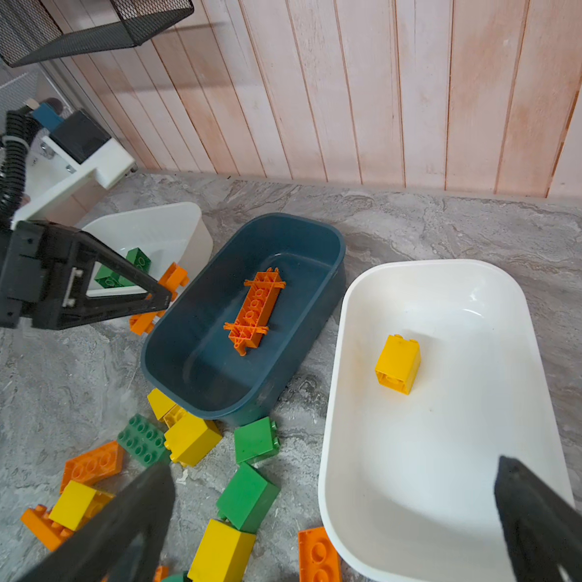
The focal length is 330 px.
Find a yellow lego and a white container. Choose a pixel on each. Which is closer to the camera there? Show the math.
Yellow lego: at (223, 553), depth ≈ 26.4 cm
White container: at (411, 453), depth ≈ 29.7 cm
Compare the depths: 26.4 < 29.7
Closer: yellow lego
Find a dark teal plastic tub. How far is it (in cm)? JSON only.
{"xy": [227, 387], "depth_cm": 38.3}
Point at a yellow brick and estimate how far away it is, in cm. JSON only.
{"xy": [82, 502], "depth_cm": 31.6}
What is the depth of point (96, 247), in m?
0.243
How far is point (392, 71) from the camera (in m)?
0.438
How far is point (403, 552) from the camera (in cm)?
23.9
